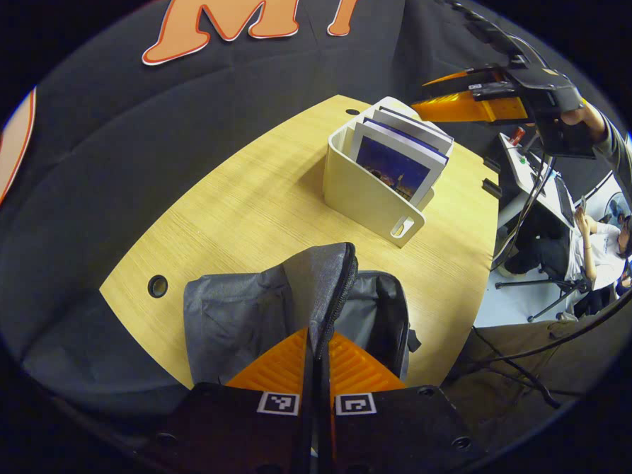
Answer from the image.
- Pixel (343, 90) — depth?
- 32.3 inches.
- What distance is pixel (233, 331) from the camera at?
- Estimated at 13.6 inches.
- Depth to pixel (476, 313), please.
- 16.9 inches.
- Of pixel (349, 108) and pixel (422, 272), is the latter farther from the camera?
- Nope.
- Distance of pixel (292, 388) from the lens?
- 2.9 inches or so.
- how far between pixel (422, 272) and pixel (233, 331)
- Roughly 16.4 inches in a straight line.
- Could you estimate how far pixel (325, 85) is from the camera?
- It's 27.0 inches away.
